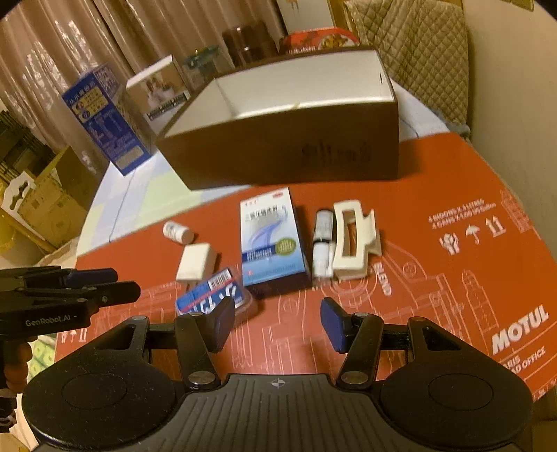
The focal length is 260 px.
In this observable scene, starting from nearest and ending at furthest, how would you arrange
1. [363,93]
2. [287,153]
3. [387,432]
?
[387,432] → [287,153] → [363,93]

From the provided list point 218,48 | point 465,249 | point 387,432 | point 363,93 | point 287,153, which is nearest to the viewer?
point 387,432

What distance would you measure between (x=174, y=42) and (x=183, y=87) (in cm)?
102.6

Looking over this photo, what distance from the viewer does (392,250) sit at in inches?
10.62

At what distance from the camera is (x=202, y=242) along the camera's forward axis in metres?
0.365

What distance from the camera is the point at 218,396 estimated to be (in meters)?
0.051

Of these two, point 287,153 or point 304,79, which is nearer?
point 287,153

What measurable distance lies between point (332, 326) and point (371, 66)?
47.8 centimetres

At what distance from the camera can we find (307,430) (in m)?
0.041

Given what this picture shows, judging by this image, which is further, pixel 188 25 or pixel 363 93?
pixel 188 25

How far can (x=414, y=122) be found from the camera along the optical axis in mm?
374

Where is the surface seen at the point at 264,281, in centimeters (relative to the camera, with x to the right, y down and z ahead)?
(-1.3, 4.0, 25.4)

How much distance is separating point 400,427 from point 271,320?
23.7 centimetres

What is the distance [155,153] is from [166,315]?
1.477 ft

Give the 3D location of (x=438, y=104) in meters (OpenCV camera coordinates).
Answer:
(0.532, -0.453, 0.657)

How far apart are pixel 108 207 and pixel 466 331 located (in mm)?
694

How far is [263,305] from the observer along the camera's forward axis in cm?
28.1

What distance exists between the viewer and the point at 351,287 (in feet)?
0.860

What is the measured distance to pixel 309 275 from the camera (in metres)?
0.261

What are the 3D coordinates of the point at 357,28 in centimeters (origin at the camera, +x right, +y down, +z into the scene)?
(20.9, -55.8, 49.0)

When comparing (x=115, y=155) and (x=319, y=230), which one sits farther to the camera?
(x=115, y=155)

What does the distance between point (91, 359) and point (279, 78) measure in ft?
1.775

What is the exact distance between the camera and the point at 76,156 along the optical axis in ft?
3.260
